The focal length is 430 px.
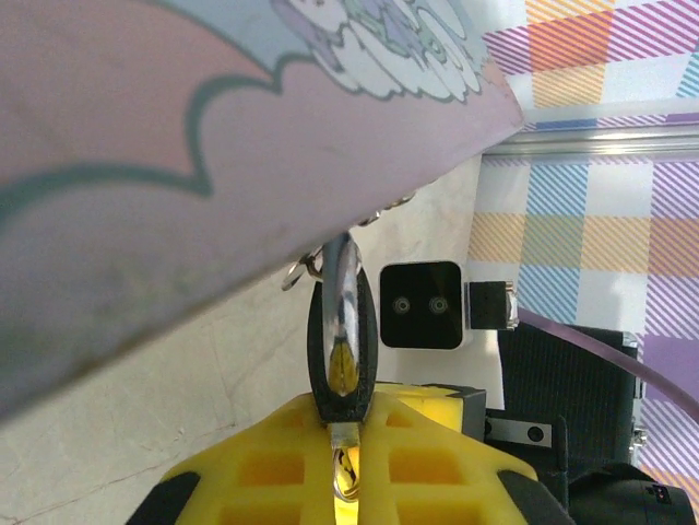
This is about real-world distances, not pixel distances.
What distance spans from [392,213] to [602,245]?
459mm

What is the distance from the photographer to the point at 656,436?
1.884 ft

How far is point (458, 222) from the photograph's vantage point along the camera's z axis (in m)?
0.617

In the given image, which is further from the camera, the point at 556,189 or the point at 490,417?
the point at 556,189

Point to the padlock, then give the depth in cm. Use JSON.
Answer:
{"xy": [341, 329], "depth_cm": 7.8}

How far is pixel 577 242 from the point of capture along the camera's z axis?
0.686 m

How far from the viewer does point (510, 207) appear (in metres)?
0.748

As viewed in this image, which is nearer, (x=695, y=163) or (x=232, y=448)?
(x=232, y=448)

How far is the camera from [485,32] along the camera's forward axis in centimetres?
52.5

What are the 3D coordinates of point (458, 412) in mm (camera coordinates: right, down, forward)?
(35, 45, 129)

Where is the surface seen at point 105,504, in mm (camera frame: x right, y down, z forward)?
(-88, 89, 157)

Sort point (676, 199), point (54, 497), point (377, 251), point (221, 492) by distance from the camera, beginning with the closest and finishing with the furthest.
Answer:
point (221, 492)
point (54, 497)
point (377, 251)
point (676, 199)

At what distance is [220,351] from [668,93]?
26.85 inches

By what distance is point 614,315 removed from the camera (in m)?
0.635

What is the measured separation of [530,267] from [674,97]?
0.302 meters

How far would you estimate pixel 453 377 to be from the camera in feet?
0.685

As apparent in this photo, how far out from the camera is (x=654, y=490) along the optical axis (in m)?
0.208

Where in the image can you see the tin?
(165,131)

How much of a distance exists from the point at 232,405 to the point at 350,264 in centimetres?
16.1
